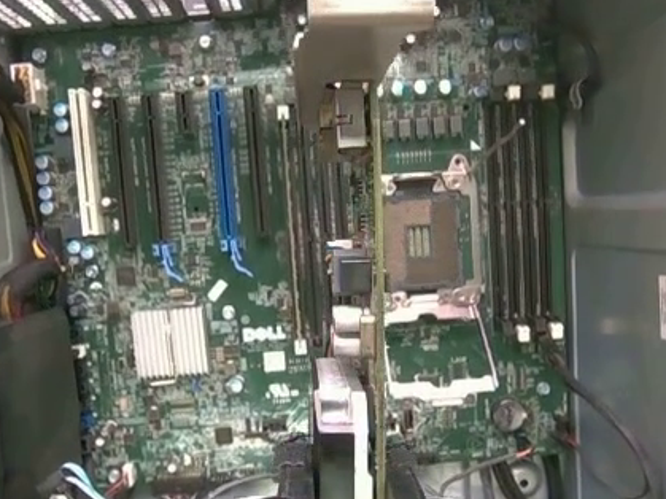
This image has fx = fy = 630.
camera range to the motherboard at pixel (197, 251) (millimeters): 383
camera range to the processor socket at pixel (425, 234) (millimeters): 389
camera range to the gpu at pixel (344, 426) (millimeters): 134
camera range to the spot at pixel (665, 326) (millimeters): 295
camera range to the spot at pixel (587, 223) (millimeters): 369
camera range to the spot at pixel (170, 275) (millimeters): 382
